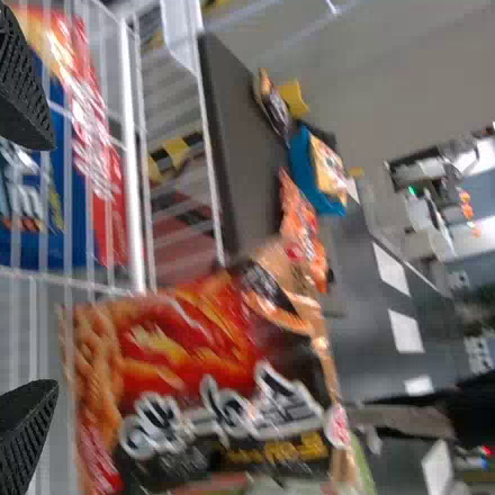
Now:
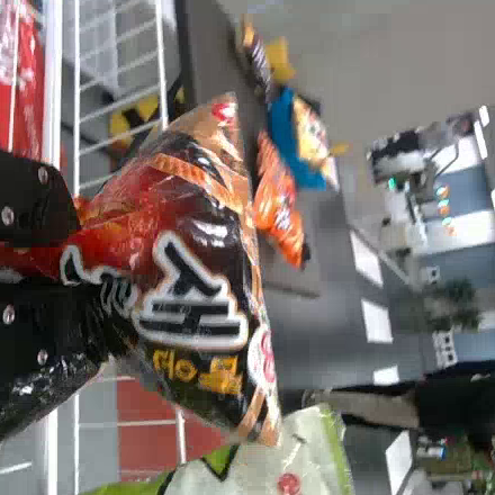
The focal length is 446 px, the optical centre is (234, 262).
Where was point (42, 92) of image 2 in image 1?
[124, 201]
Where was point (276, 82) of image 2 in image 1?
[292, 117]
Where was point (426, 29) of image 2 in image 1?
[432, 61]
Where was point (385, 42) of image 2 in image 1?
[393, 74]
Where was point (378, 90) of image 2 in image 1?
[390, 117]
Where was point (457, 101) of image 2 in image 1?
[467, 121]
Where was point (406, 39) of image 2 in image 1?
[413, 71]
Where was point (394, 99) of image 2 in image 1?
[406, 124]
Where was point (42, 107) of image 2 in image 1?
[125, 212]
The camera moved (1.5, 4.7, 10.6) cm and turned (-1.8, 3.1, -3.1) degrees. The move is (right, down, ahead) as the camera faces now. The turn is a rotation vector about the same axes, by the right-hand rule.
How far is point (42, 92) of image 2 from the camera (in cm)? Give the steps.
In image 1: (124, 201)
Lens distortion: small
Corrected for the turn = (124, 201) rotated by (1.8, -3.1, 3.1) degrees = (101, 179)
Disparity in y = 179 − 92 = 87 px
Pixels from centre = 179 − 262 = -83 px
Depth = (focal length × move down − pixels from centre × move ahead) ÷ disparity = (446 × 4.7 − (-83) × 10.6) ÷ 87 = (2096.2 − (-879.8)) ÷ 87 = 2976 ÷ 87 = 34.2 cm
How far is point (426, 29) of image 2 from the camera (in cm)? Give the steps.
In image 1: (432, 61)
Lens distortion: small
Corrected for the turn = (432, 61) rotated by (1.8, -3.1, 3.1) degrees = (417, 59)
Disparity in y = 59 − 29 = 30 px
Pixels from centre = 59 − 262 = -203 px
Depth = (focal length × move down − pixels from centre × move ahead) ÷ disparity = (446 × 4.7 − (-203) × 10.6) ÷ 30 = (2096.2 − (-2151.8)) ÷ 30 = 4248 ÷ 30 = 141.6 cm
